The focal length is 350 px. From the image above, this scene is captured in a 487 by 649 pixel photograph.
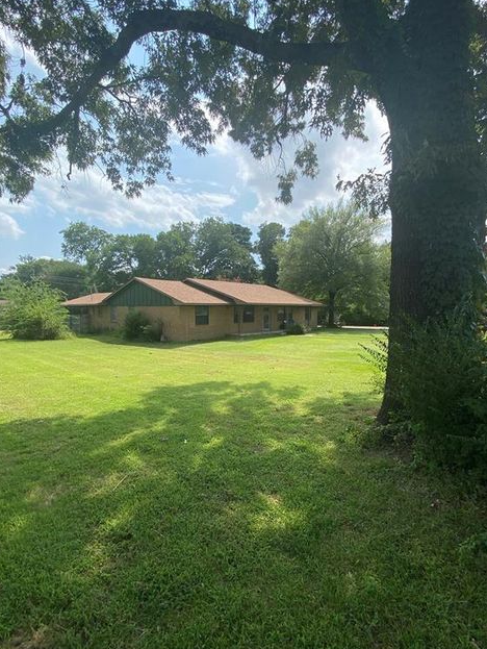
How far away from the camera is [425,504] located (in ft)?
9.81

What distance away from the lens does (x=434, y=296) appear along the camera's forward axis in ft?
13.2

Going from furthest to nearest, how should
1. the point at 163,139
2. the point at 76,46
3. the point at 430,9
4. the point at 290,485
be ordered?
the point at 163,139 > the point at 76,46 > the point at 430,9 > the point at 290,485

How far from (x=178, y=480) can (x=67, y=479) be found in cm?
116

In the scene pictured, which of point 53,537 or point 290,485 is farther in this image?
point 290,485

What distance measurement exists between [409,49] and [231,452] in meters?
5.35

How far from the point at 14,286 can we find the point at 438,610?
2644 cm

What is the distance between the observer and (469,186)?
12.4 ft

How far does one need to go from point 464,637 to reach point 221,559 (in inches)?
55.8

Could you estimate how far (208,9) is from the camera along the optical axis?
5946mm

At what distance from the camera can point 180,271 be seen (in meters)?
49.6

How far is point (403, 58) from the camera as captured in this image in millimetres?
4112

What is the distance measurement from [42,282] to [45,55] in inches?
790

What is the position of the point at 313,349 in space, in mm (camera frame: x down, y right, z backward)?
(1147, 3229, -15938)

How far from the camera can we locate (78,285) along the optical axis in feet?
192

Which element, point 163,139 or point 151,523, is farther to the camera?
point 163,139

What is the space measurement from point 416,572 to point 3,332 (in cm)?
2689

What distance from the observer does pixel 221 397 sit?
7.00 meters

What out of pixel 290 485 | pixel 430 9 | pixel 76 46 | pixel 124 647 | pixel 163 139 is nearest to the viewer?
pixel 124 647

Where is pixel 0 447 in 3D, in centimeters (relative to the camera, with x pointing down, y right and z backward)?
(158, -313, -448)

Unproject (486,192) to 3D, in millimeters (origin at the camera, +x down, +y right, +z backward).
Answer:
(-1462, 2690, -3841)

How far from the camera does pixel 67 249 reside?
64.1m

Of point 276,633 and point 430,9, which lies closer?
point 276,633
